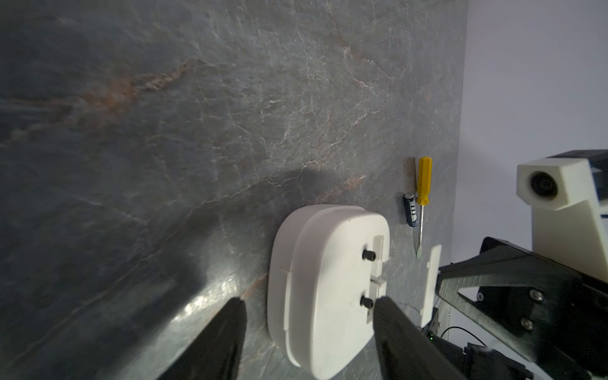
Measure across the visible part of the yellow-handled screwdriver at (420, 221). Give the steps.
Real size ≈ 16.3 cm
Edges: (418, 258), (425, 156)
Size in the image = √((425 − 418)² + (258 − 156)²) = 102 px
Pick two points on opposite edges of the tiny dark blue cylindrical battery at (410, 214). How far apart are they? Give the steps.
Real size ≈ 4.9 cm
Edges: (408, 193), (412, 227)
Size in the image = √((412 − 408)² + (227 − 193)²) = 34 px
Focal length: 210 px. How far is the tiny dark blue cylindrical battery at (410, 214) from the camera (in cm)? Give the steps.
Depth = focal length × real size / size in the image = 210 × 4.9 / 34 = 30.3 cm
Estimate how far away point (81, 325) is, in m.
0.074
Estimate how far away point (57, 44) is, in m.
0.065
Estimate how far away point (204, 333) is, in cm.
7.1
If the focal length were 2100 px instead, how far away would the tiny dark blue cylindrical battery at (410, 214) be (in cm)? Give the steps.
Depth = focal length × real size / size in the image = 2100 × 4.9 / 34 = 302.6 cm
